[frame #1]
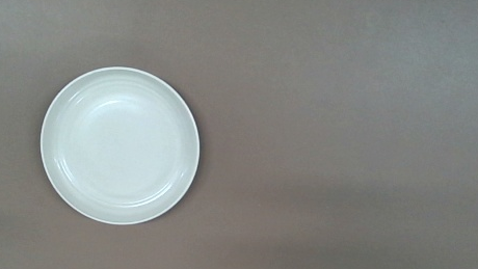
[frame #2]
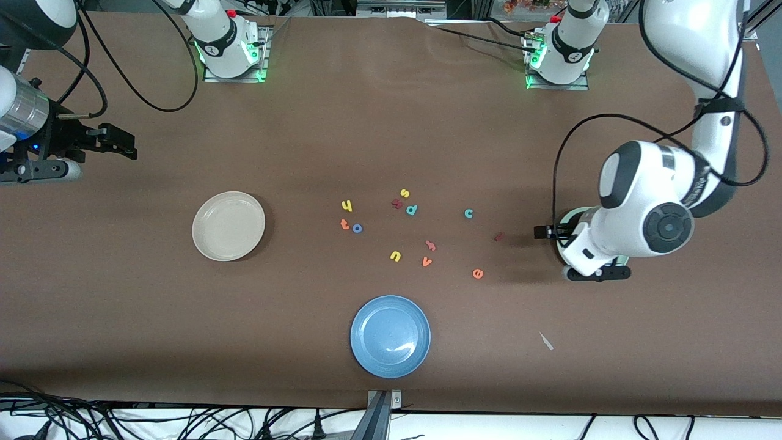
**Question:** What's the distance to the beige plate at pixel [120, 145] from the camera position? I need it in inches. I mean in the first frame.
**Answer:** I'd say 20.6 in.

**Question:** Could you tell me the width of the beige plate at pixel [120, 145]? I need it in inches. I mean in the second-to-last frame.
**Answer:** About 7.9 in across.

